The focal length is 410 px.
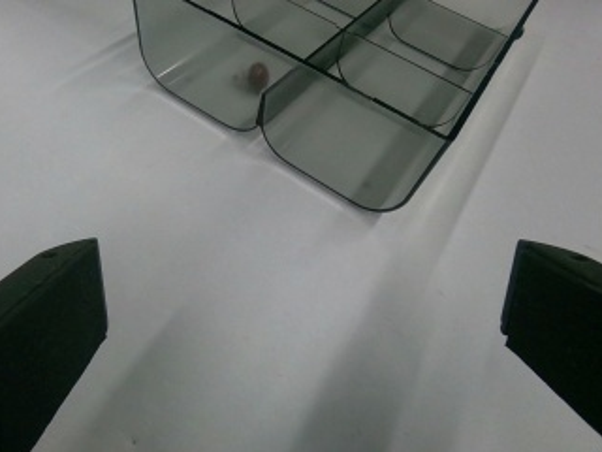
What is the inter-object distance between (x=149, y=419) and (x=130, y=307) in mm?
32

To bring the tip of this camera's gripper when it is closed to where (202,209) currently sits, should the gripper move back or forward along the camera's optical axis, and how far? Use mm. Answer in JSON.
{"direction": "forward", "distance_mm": 30}

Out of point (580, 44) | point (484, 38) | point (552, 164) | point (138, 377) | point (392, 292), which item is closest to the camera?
point (138, 377)

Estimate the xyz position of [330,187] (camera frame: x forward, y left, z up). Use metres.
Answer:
(0.161, -0.011, 0.015)

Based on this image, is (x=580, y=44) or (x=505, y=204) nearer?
(x=505, y=204)

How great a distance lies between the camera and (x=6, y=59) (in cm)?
16.4

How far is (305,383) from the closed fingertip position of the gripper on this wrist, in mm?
39

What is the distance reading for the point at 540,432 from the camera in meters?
0.127

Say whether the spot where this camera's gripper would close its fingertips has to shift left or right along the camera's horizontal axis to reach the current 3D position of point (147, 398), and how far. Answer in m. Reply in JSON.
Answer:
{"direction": "left", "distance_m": 0.042}

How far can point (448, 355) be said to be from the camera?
0.134 metres

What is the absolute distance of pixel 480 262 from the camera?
0.158 meters

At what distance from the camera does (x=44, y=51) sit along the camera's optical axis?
171 mm

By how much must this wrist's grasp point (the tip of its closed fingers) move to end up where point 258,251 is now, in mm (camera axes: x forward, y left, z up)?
(26, 15, -1)

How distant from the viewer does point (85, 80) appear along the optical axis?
0.167 m

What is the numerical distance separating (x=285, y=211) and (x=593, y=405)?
0.340 ft

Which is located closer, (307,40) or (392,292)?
(392,292)

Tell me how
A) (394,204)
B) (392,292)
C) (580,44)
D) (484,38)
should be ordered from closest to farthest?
(392,292) < (394,204) < (484,38) < (580,44)

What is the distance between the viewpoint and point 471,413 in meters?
0.125

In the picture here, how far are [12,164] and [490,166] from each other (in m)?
0.195

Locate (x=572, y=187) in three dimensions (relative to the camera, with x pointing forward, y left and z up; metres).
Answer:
(0.194, -0.122, 0.017)

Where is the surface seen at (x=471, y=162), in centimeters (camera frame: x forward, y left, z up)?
(18.9, -7.5, 2.8)

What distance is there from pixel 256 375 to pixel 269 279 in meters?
0.031

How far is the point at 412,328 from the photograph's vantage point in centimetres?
13.7

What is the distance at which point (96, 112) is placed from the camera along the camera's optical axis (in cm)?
15.9

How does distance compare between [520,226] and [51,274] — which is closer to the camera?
[51,274]

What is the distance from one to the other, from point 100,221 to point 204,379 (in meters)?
0.063
